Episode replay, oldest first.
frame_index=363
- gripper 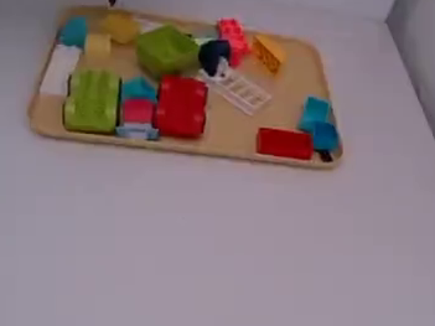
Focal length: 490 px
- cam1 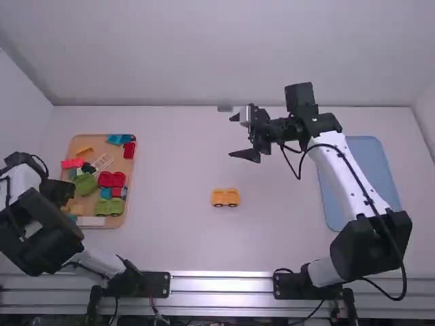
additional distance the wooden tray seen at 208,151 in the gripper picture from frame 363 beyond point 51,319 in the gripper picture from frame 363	15.8 centimeters
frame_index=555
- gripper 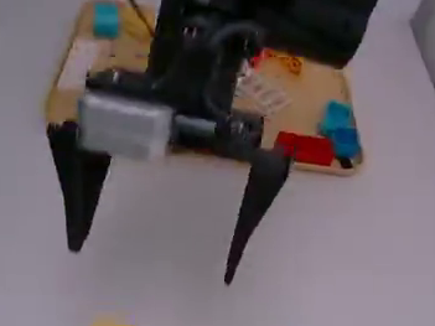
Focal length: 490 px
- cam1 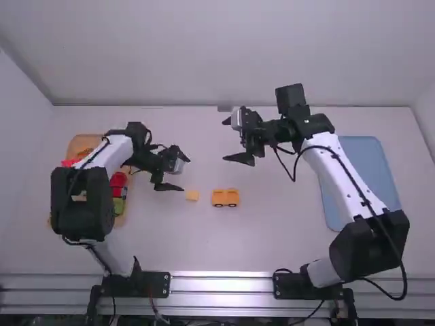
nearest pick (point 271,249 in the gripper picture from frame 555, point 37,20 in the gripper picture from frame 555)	point 271,249 in the gripper picture from frame 555
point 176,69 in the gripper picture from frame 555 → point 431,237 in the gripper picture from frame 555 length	39.9 centimeters
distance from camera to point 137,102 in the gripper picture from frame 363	56.6 centimeters
